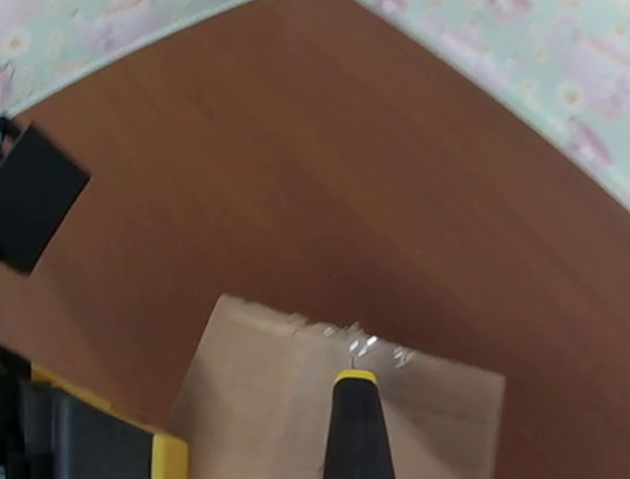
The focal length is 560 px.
point (190, 1) camera depth: 0.668m
camera-to-point (174, 416) distance: 0.215m
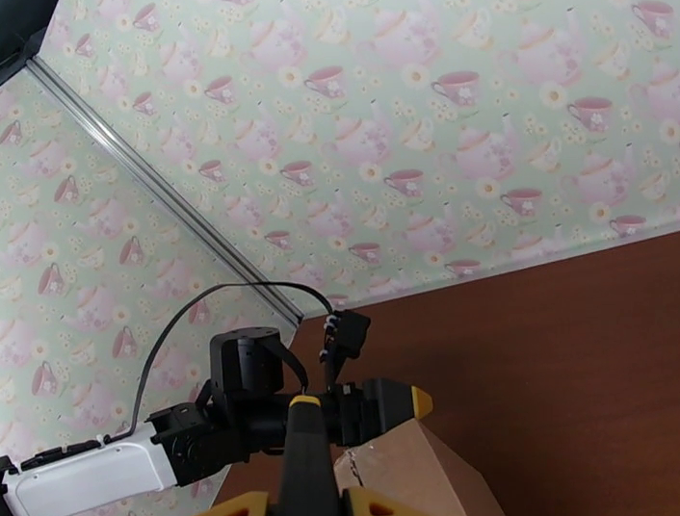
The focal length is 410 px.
point (403, 274) camera depth: 0.791m
camera-to-point (142, 342) distance: 0.740m
